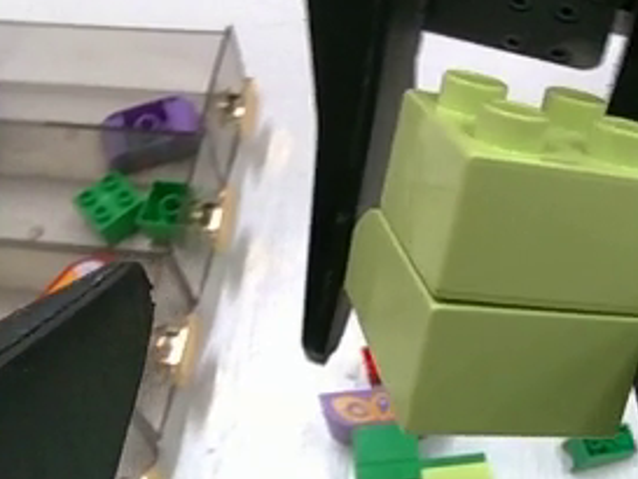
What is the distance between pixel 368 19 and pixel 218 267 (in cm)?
41.7

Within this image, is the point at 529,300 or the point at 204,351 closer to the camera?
the point at 529,300

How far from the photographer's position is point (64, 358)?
0.122 m

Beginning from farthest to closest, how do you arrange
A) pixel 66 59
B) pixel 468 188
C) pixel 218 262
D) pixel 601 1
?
pixel 66 59, pixel 218 262, pixel 601 1, pixel 468 188

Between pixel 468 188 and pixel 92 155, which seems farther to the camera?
pixel 92 155

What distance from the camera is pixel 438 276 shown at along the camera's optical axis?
0.367 feet

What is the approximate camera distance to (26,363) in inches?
4.38

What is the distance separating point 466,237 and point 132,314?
62mm

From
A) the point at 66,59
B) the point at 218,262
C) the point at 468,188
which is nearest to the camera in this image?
the point at 468,188

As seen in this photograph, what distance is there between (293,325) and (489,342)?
41.2 centimetres

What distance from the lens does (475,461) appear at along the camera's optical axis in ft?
1.409

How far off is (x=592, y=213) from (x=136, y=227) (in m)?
0.471

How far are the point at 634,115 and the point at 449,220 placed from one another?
0.047 m

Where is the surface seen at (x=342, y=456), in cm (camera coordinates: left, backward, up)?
(-1.3, -48.4, -11.2)

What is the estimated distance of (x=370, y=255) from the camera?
14.1 centimetres

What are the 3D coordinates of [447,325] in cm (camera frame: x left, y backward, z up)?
(-1.6, -11.4, -1.1)

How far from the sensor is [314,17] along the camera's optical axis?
14.6 cm

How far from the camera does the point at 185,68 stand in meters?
0.608

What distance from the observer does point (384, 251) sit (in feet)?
0.438

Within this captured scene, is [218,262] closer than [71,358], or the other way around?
[71,358]

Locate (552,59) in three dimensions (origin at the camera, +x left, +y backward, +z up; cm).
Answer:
(-5.0, -18.9, 3.8)

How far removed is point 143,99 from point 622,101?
0.521 m

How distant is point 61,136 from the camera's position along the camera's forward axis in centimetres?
55.9
